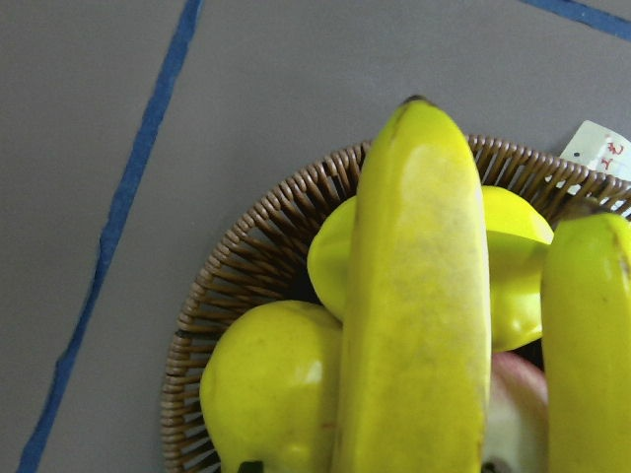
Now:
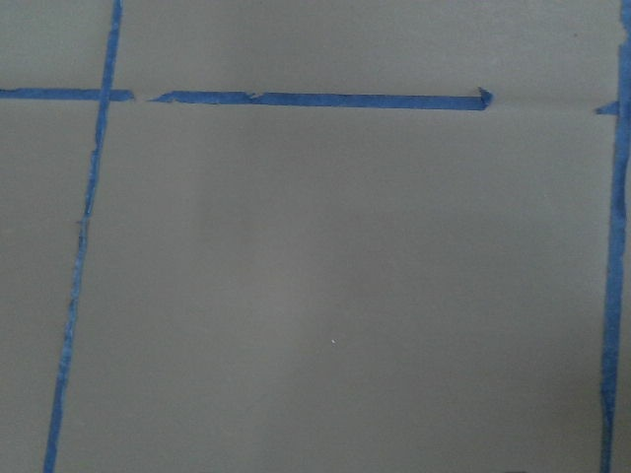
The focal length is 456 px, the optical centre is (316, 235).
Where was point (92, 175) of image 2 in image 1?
out of view
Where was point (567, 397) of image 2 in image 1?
[61, 238]
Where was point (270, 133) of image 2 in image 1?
out of view
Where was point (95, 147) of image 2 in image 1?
out of view
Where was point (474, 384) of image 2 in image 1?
out of view
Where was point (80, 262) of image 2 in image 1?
out of view
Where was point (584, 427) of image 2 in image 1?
[71, 278]
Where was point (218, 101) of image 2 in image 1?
out of view
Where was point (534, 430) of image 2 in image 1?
[11, 270]
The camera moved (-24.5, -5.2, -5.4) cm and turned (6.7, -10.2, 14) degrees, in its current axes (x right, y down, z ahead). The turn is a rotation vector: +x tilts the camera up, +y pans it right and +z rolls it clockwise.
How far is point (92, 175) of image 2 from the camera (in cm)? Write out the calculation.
Match in image 1: out of view, so can't triangulate
Depth ≈ 37.7 cm
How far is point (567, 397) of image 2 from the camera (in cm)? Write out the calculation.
Match in image 1: (61, 238)
Lens distortion: small
Corrected for the turn = (61, 238) rotated by (-6.7, 10.2, -14) degrees = (169, 337)
Disparity in x = 169 - 567 = -398 px
Pixels from centre = 169 - 316 = -147 px
Depth = (focal length × move right - pixels from centre × move ahead) / disparity = (456 × (-24.5) - (-147) × (-5.4)) / (-398) = (-11172 - 793.8) / (-398) = -11965.8 / (-398) = 30.1 cm
